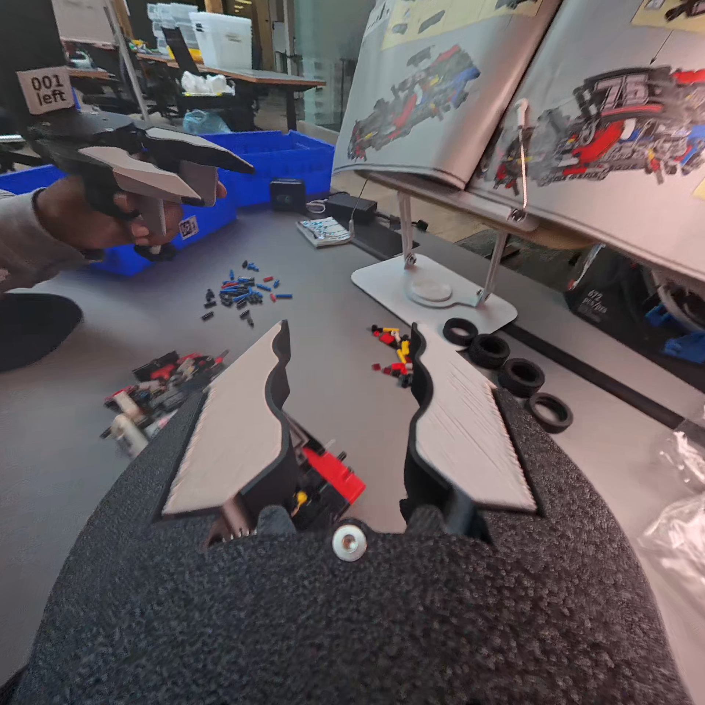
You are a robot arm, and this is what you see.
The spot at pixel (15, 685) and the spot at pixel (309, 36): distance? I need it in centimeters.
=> 677.8 cm.
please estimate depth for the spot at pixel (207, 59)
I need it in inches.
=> 136.3 in.
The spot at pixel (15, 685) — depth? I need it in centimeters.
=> 15.1 cm.
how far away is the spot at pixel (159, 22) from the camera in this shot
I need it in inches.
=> 157.9 in.
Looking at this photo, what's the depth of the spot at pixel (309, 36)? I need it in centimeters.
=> 460.3 cm.
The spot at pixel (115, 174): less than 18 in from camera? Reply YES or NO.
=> YES.
